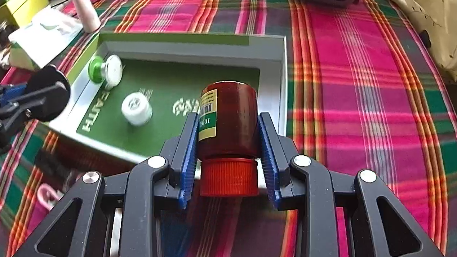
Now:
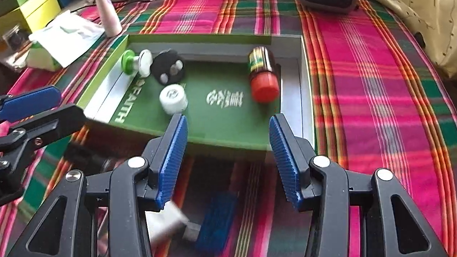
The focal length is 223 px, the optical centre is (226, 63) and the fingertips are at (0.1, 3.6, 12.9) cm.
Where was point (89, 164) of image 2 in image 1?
[54, 175]
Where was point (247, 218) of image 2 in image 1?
[204, 246]
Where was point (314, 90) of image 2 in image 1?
[297, 101]
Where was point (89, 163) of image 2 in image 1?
[54, 174]
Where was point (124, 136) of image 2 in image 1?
[88, 146]
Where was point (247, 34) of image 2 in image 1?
[225, 34]
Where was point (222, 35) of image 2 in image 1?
[198, 34]
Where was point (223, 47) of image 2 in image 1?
[198, 48]
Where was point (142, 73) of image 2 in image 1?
[109, 80]
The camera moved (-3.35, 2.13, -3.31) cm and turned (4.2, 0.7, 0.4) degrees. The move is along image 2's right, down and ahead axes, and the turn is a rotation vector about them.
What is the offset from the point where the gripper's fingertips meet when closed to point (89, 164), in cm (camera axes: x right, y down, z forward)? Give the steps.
Match in image 1: (54, 175)
Lens distortion: too large to triangulate
Depth by eye: about 16.7 cm
Right of the camera: about -13.1 cm
Down from the camera: about 9.6 cm
Offset = (right, down, depth) - fingertips = (-13.1, 9.6, 16.7) - (0.1, 3.6, 12.9) = (-13.2, 6.0, 3.8) cm
Between the fingers? no
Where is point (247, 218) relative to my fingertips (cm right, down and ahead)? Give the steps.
Match in image 1: (204, 246)
Lens distortion: too large to triangulate
Depth by eye: about 14.7 cm
Right of the camera: about 1.7 cm
Down from the camera: about 12.4 cm
Offset = (right, down, depth) - fingertips = (1.7, 12.4, 14.7) - (0.1, 3.6, 12.9) = (1.6, 8.8, 1.8) cm
Between the fingers? no
